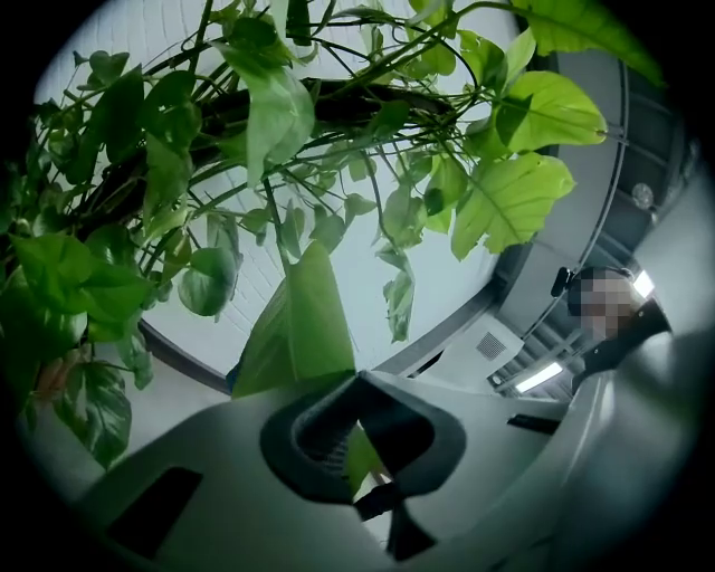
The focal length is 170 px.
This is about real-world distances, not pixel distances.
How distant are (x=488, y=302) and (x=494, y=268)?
515 mm

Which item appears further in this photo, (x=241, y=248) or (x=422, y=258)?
(x=422, y=258)

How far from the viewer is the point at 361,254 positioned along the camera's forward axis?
32.48 inches

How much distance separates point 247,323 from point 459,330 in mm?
2294

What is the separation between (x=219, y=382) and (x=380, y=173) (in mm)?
1602

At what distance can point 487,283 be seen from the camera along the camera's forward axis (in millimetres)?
2268

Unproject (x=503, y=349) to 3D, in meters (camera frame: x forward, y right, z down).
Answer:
(1.951, 2.213, 0.987)

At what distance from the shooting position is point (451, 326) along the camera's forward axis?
6.464ft

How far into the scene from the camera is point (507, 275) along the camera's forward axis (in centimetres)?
201.1

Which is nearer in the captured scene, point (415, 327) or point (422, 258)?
point (422, 258)

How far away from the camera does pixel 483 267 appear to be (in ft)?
5.762

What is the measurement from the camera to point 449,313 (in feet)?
6.635

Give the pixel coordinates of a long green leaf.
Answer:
[296, 331]

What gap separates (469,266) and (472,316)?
0.853 meters

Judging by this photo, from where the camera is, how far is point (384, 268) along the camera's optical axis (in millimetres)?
964

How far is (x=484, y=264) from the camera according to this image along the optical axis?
1.707 m

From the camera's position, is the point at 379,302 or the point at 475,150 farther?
the point at 379,302

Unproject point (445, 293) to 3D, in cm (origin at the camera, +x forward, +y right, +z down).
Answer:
(159.6, 91.5, 10.2)
